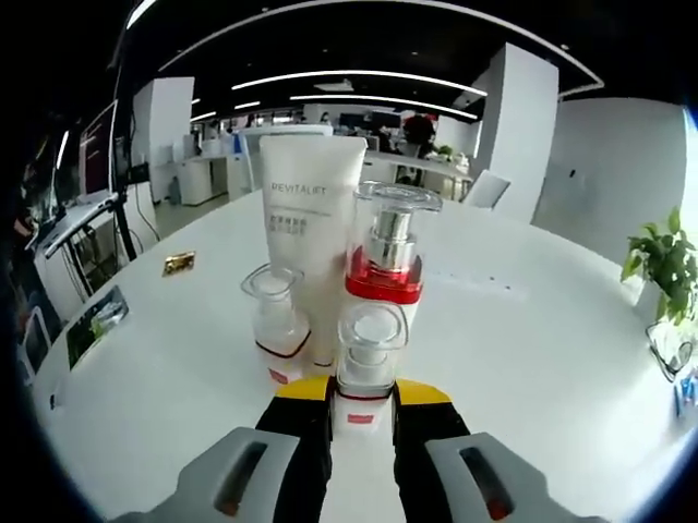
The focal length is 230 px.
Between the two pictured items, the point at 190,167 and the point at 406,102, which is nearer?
the point at 190,167

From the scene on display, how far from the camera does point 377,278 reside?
0.103m

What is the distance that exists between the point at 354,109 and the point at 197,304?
5.204 metres

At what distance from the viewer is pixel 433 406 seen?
7.7cm

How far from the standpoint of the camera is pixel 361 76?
11.420ft

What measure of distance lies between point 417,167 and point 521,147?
1246 mm

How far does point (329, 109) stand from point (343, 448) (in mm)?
5452

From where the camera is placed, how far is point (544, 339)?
24.6cm

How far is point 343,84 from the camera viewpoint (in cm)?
372.0

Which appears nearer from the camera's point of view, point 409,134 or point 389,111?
point 409,134

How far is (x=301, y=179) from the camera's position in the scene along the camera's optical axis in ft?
0.330

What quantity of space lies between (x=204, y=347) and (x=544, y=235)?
40.71 inches

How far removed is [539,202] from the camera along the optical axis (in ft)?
7.405

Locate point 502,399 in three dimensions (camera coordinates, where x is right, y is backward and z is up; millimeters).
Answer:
(139, -175, -126)

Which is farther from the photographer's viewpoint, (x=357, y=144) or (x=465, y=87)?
(x=465, y=87)

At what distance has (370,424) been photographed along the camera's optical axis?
112 mm

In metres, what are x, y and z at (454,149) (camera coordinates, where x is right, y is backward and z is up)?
(2.056, -4.401, 2.799)

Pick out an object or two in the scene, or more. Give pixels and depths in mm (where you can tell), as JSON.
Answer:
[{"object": "red label", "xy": [360, 418], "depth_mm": 106}, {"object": "potted plant", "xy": [660, 267]}, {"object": "white table", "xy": [524, 327], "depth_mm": 265}, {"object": "tall white tube", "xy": [311, 207], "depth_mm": 105}, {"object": "small clear-capped bottle", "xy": [278, 321]}, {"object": "red-collared pump bottle", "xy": [387, 256], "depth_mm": 101}]
